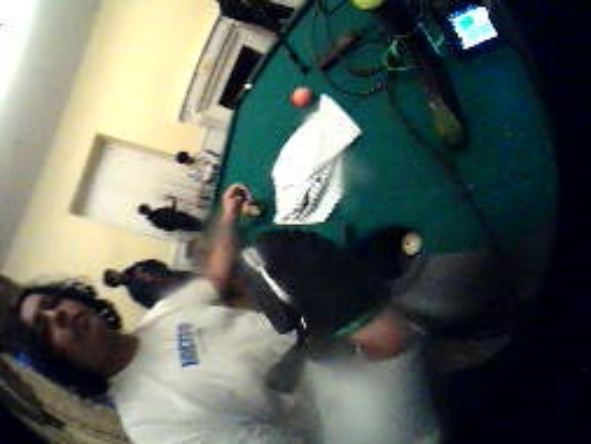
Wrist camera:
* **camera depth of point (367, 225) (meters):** 0.314
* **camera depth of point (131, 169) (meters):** 2.195
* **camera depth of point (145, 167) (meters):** 2.353
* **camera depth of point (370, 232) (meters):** 0.308
